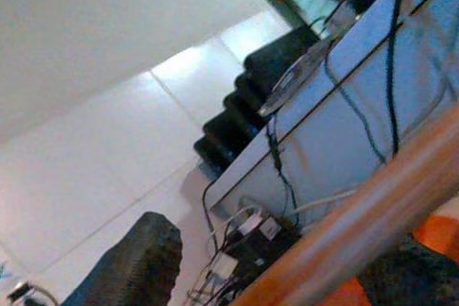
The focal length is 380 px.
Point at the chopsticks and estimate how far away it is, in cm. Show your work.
Pixel: (396, 202)
Edges: (365, 183), (406, 233)
Apparent span = sqrt((406 - 365)^2 + (233 - 183)^2) = 65 px
True span: about 1.2 cm
Depth = focal length * true span / apparent span = 380 * 1.2 / 65 = 7.0 cm
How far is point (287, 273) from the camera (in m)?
0.076
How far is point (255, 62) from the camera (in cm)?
64.2
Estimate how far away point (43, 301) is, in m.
0.712
